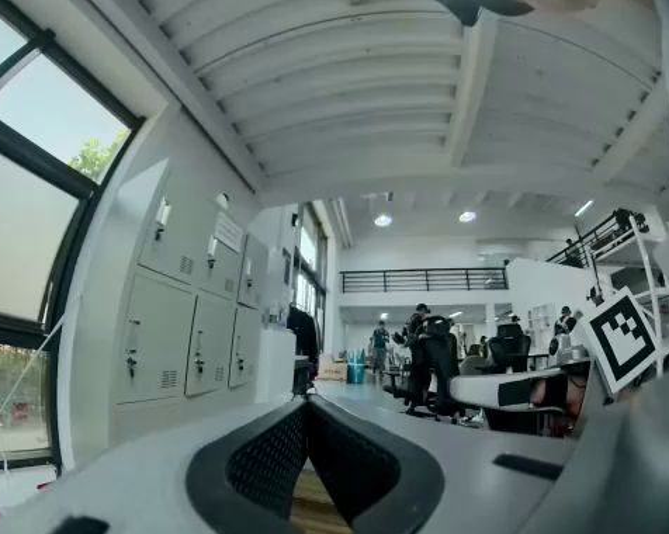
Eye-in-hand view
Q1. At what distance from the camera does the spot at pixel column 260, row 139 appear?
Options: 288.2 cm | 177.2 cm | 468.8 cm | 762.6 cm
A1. 177.2 cm

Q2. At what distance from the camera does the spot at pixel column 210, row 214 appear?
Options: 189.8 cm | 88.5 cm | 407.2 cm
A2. 88.5 cm

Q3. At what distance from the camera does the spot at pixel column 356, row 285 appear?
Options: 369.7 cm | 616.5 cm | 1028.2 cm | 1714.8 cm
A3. 616.5 cm

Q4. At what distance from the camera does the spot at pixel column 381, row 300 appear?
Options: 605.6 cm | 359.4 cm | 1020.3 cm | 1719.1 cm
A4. 605.6 cm

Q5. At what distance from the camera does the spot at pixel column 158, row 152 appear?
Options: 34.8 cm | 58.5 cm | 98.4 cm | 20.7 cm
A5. 98.4 cm

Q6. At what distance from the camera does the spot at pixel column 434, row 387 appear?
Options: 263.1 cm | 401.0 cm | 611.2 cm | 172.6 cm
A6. 172.6 cm

